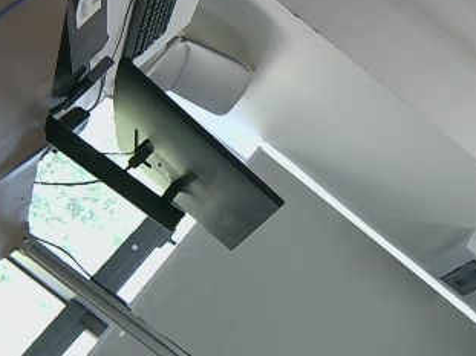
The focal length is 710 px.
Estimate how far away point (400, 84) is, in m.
2.42
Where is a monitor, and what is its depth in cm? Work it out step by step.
Location: (202, 176)
Edges: (113, 98), (257, 227)
Size in the image = sqrt((257 - 113)^2 + (227 - 98)^2) = 193 px
True size ≈ 31.3 cm
Depth = focal length * true size / size in the image = 710 * 31.3 / 193 = 115.1 cm
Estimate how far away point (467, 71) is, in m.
2.54
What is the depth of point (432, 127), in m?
2.41
